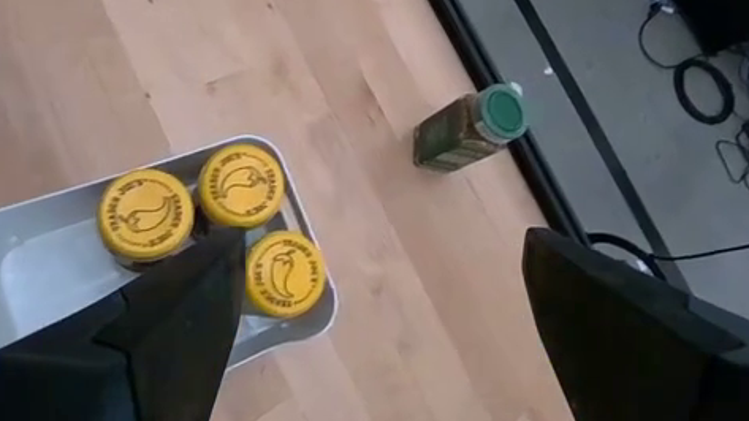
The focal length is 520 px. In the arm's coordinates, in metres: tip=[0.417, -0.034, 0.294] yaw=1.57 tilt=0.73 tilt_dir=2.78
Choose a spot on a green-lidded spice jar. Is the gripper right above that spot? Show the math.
Green-lidded spice jar: pixel (469, 130)
Going straight down, the gripper lands at: (229, 302)
Gap right in the picture ≈ 0.166 m
Gap up in the picture ≈ 0.128 m
Picture right, in the arm's axes = (cos(yaw), sin(yaw)) = (cos(1.57), sin(1.57)) = (0.001, 1.000)
Picture up, in the arm's axes = (-sin(yaw), cos(yaw)) = (-1.000, 0.001)
Move = gap right × picture right + gap up × picture up = 0.166 × (0.001, 1.000) + 0.128 × (-1.000, 0.001) = (-0.128, 0.166) m
Goal = tip + move = (0.417, -0.034) + (-0.128, 0.166) = (0.289, 0.132) m
Length of the move = √((-0.128)² + 0.166²) = 0.210 m
Lined up (within 0.02 m)? 0.210 ≥ 0.02, so no
